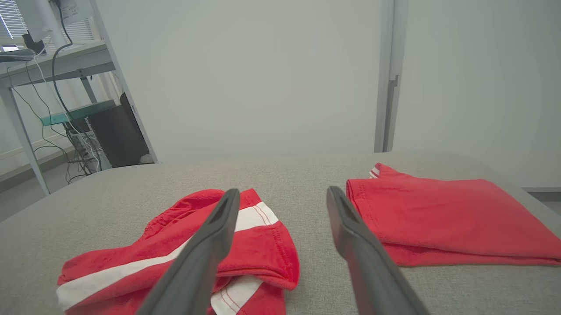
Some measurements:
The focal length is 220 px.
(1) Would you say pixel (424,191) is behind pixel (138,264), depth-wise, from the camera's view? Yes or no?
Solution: Yes.
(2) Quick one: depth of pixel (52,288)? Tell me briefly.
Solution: Close to 27.1 centimeters.
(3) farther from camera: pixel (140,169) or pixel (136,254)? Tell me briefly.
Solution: Probably pixel (140,169).
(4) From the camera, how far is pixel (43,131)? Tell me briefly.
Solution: About 210.1 centimeters.
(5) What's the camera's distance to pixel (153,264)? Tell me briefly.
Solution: Approximately 21.4 centimeters.
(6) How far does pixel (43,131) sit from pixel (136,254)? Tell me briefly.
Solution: About 296.3 centimeters.
